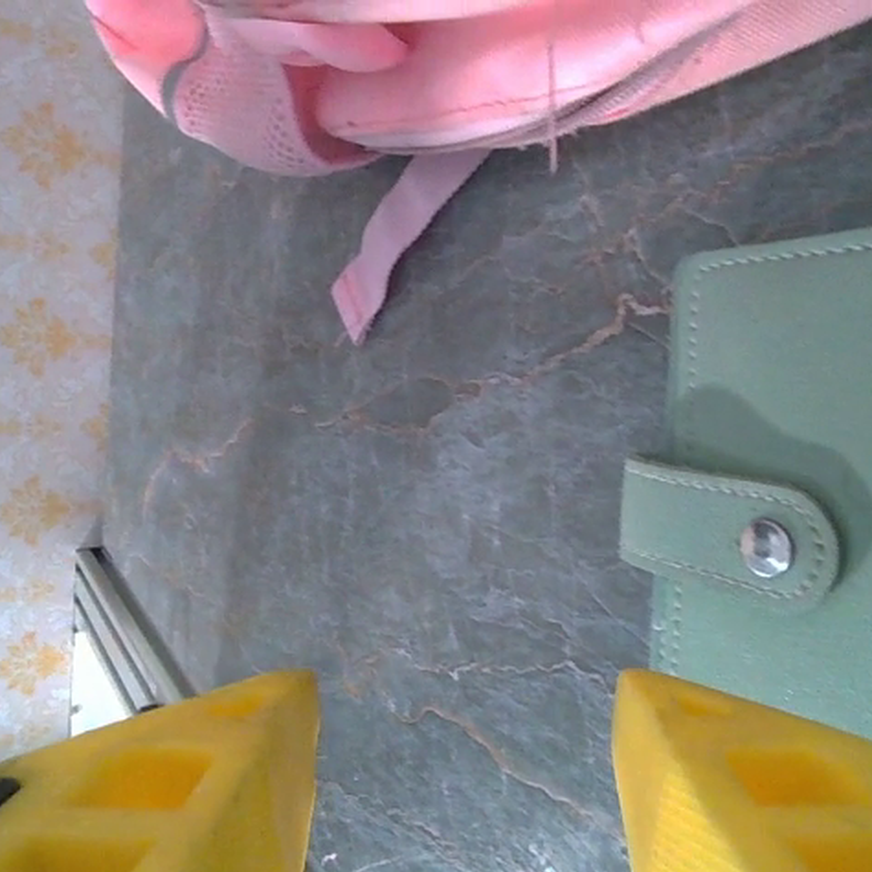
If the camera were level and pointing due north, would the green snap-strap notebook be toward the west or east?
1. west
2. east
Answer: 2
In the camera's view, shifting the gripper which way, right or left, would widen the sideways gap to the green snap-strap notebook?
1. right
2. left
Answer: 2
